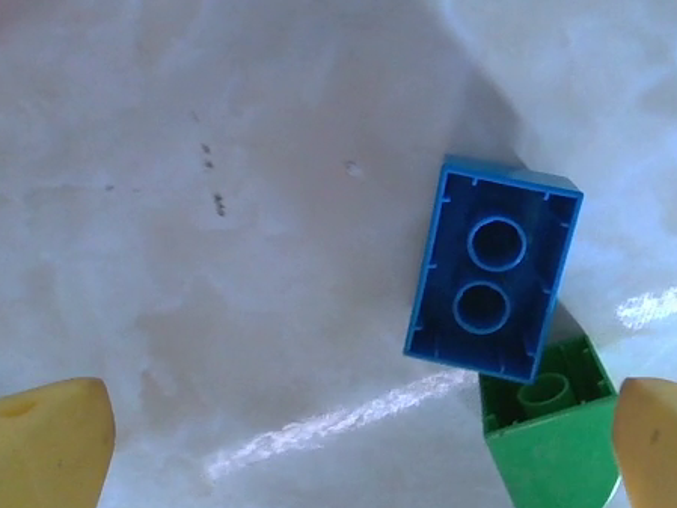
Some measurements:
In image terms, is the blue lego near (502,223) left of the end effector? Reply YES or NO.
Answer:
NO
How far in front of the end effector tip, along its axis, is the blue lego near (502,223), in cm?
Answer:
about 5.4 cm
